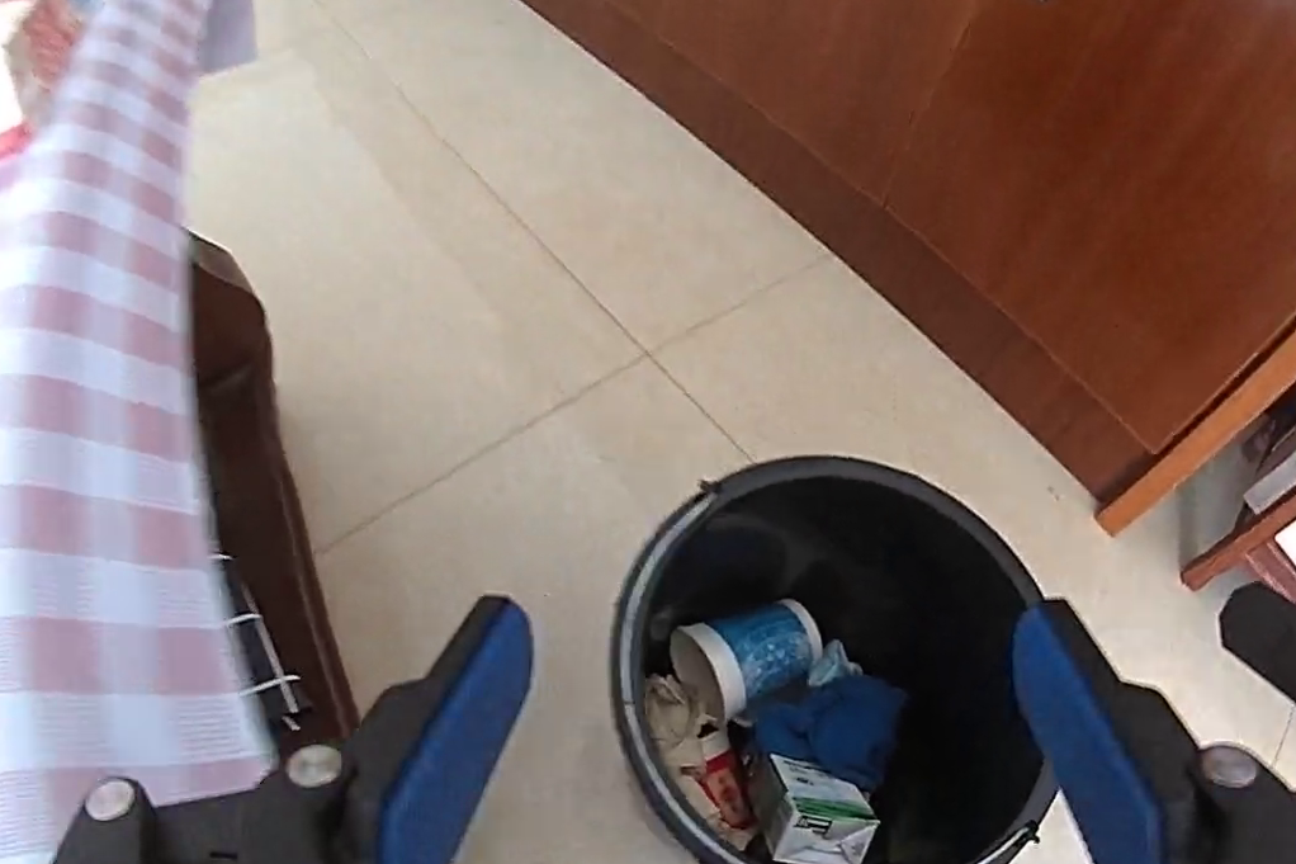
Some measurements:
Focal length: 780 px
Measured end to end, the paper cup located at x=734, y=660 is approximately 97 mm.
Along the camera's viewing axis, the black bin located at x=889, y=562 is 479 mm out.
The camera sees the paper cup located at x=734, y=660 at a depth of 472 mm.
